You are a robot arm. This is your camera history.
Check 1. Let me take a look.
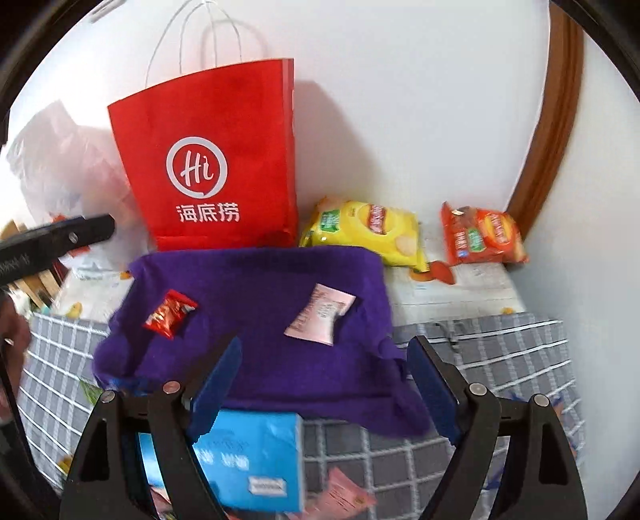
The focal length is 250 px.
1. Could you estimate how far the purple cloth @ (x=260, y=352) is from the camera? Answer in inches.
It's 10.1 inches away.
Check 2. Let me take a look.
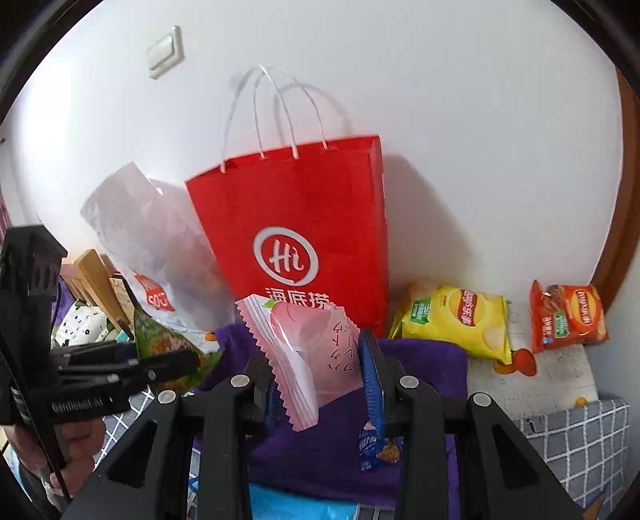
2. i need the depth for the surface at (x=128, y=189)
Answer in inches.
That's 10.2 inches.
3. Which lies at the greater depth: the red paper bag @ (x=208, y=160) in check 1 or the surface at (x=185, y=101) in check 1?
My answer is the red paper bag @ (x=208, y=160) in check 1.
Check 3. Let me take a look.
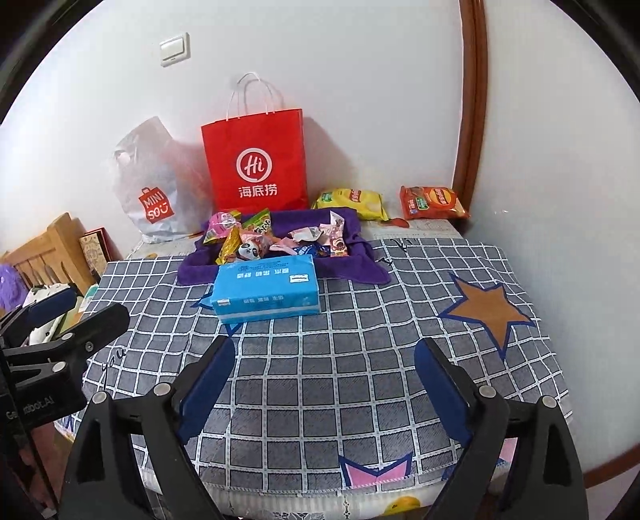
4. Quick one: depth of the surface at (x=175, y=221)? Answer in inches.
21.0 inches.
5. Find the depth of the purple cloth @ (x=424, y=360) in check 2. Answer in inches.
It's roughly 11.2 inches from the lens.
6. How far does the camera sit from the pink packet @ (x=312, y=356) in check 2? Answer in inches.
Around 3.4 inches.
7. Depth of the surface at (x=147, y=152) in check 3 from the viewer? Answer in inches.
Around 15.5 inches.
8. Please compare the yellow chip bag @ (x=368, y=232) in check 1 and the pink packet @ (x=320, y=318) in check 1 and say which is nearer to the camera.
The closer one is the pink packet.
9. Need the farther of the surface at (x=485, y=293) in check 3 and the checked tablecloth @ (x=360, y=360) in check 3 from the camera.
My answer is the surface at (x=485, y=293) in check 3.
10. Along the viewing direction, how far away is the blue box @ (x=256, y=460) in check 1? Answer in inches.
5.4 inches.
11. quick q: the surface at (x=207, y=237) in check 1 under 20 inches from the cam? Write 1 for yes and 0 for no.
1
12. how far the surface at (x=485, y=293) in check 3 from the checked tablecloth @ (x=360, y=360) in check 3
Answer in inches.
I get 10.6 inches.
